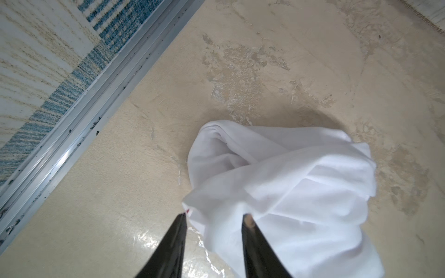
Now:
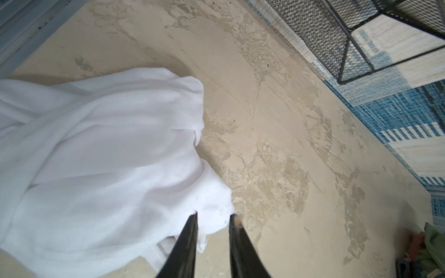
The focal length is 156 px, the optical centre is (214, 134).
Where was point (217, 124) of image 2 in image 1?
[311, 96]
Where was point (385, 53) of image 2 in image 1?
out of view
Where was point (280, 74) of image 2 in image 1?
[396, 47]
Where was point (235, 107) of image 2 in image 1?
[333, 81]
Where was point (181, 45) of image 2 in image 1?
[283, 20]
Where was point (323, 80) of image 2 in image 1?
out of view
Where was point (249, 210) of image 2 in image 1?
hidden
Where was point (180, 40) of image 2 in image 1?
[282, 16]
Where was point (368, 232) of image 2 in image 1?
out of view
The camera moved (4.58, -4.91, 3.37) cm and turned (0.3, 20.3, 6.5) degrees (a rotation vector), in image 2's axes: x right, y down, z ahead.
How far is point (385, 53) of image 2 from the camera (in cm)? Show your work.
In image 1: out of view, so can't triangulate
Depth by eye ≈ 31.9 cm
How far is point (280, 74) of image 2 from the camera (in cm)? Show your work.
In image 1: (396, 47)
Lens distortion: small, but non-square pixels can throw off triangulation
Depth by eye ≈ 31.9 cm
